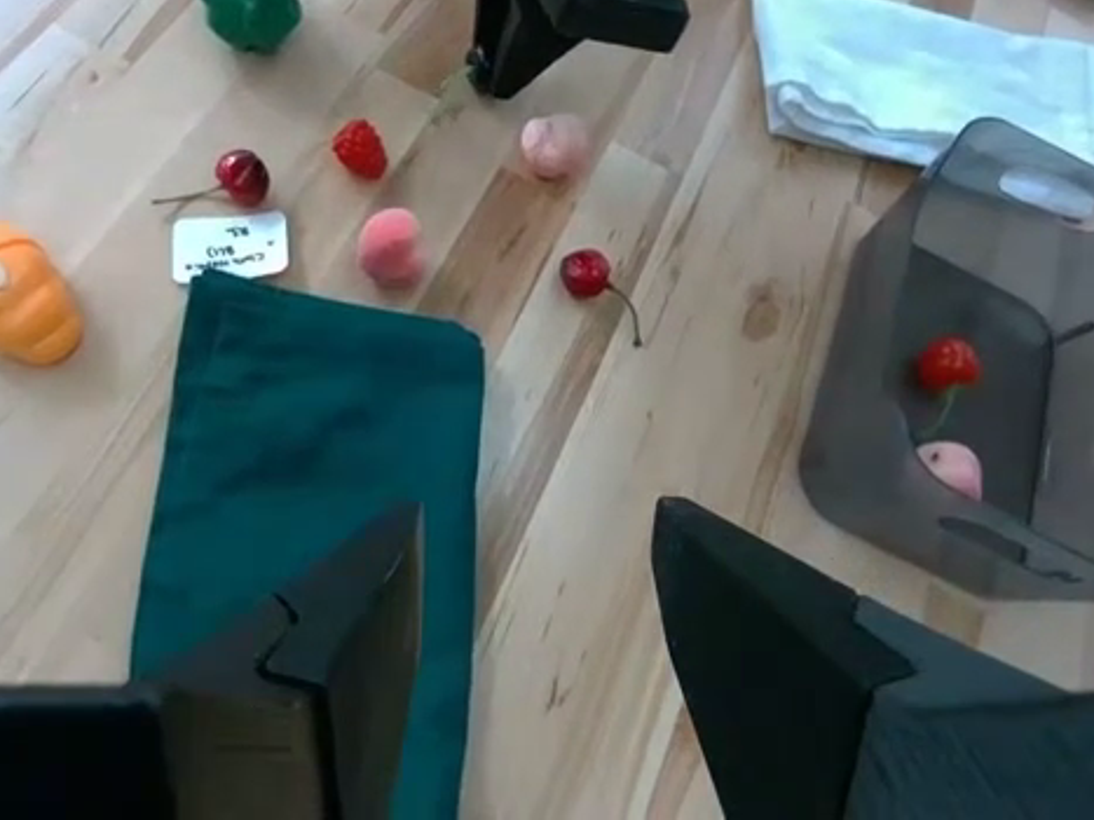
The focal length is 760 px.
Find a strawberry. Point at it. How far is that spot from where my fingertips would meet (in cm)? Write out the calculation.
Where the fingertips would meet: pixel (552, 538), depth ≈ 11.0 cm
Strawberry: pixel (354, 141), depth ≈ 35.5 cm
Ahead = object depth - fingertip depth = 35.5 - 11.0 = 24.5 cm
Right of the fingertips ≈ -7.0 cm
Down from the fingertips ≈ -14.3 cm
Total distance = √(ahead² + right² + down²) = √(24.5² + (-7.0)² + (-14.3)²) = 29.2 cm
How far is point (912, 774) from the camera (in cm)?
5.3
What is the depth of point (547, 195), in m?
0.388
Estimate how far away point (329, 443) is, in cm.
30.8
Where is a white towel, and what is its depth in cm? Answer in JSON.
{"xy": [886, 71], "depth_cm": 45.8}
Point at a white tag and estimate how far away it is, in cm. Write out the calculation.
Location: (235, 244)
Edge pixels: (173, 250), (287, 243)
Span in pixels = √((287 - 173)² + (250 - 243)²) = 114 px
Physical span ≈ 5.0 cm
Distance = focal length × physical span / span in pixels = 760 × 5.0 / 114 = 33.3 cm
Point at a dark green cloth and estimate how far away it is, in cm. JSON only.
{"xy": [329, 387], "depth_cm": 31.6}
